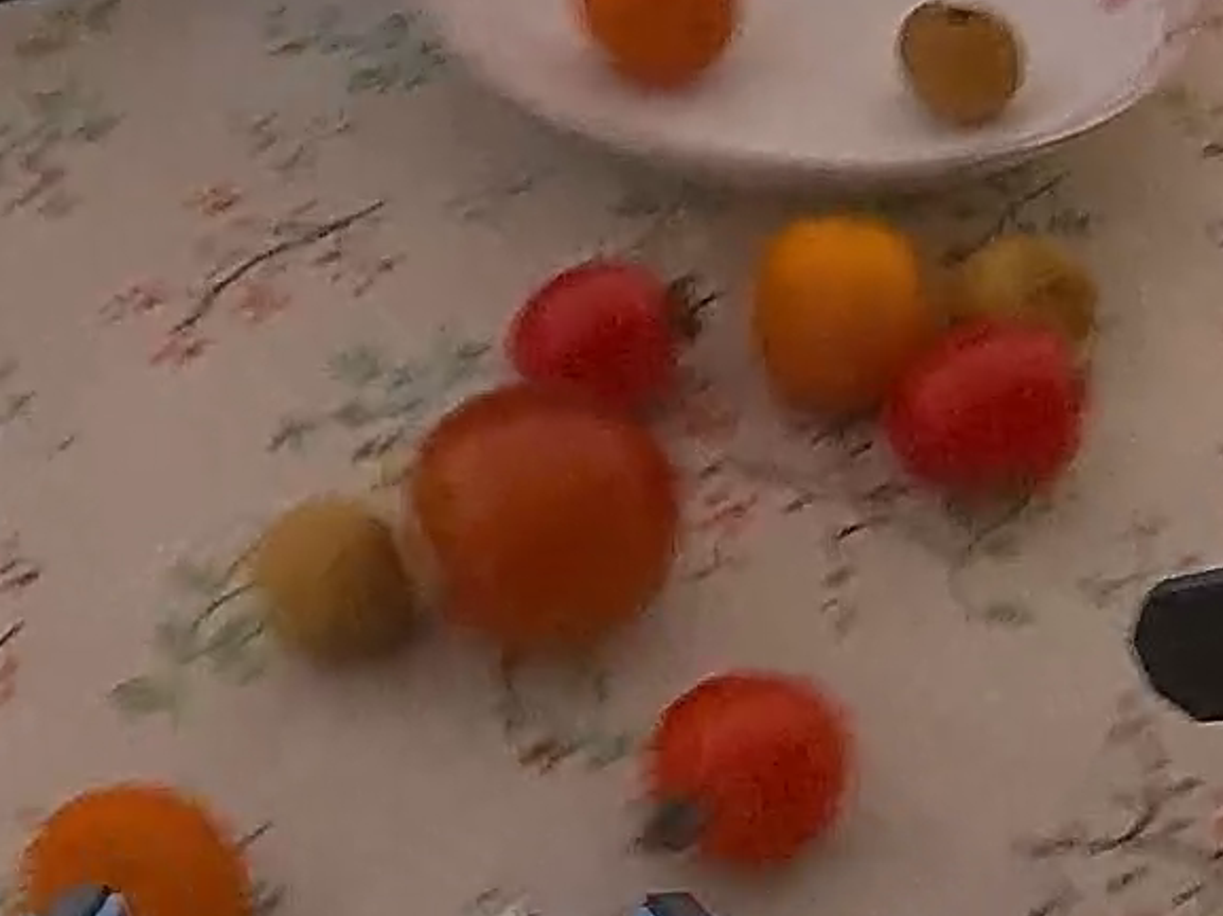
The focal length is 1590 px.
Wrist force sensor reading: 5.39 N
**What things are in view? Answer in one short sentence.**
There are red, orange, yellow and greenish-brown toy or real fruits, a white plate, a floral-patterned surface, and parts of dark objects at the edges.

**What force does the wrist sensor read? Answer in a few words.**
5.39 N

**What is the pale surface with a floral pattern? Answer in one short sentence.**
It looks like a tabletop or tablecloth printed with flowers and leaves.

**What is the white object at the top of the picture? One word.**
Plate

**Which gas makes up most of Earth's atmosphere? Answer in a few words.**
Nitrogen

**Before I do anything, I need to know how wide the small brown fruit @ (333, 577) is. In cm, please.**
2.4

